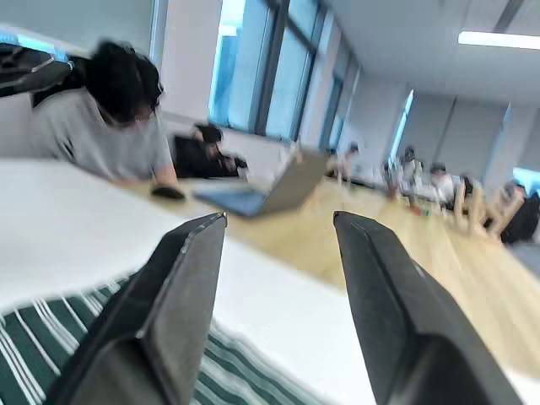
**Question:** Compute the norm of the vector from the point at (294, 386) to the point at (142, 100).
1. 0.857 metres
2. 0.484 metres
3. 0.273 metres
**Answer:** 1. 0.857 metres

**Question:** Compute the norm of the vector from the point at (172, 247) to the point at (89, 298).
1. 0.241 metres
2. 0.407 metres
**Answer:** 1. 0.241 metres

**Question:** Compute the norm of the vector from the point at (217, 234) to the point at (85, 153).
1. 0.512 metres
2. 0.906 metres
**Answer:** 2. 0.906 metres

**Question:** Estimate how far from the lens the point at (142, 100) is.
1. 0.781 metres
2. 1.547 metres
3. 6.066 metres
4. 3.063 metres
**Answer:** 1. 0.781 metres

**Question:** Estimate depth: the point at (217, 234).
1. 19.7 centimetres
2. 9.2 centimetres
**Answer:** 2. 9.2 centimetres

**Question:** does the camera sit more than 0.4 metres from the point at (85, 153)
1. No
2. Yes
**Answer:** 2. Yes

